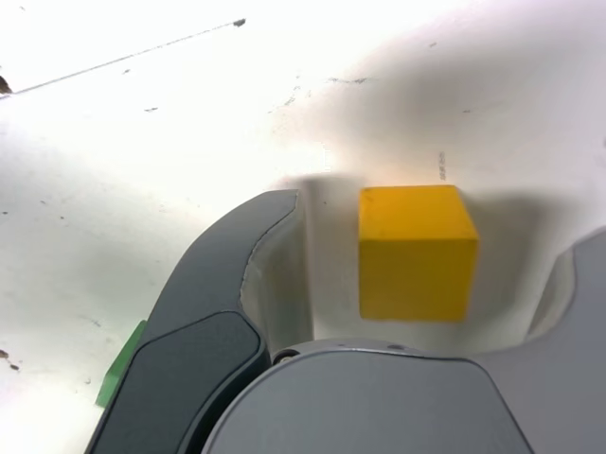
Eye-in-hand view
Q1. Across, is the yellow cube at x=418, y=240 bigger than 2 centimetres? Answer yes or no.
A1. Yes

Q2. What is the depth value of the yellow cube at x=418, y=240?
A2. Relative to the camera, the yellow cube at x=418, y=240 sits at a depth of 12.4 centimetres.

